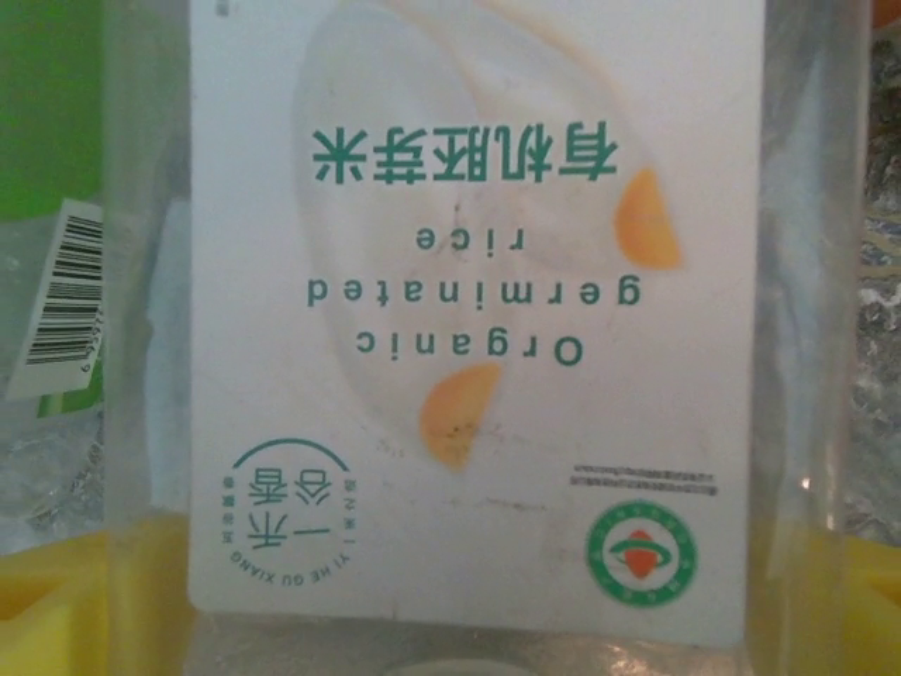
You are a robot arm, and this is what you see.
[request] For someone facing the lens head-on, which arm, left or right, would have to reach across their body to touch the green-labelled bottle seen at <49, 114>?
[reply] left
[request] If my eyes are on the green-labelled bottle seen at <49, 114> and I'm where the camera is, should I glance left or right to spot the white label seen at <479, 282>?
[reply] right
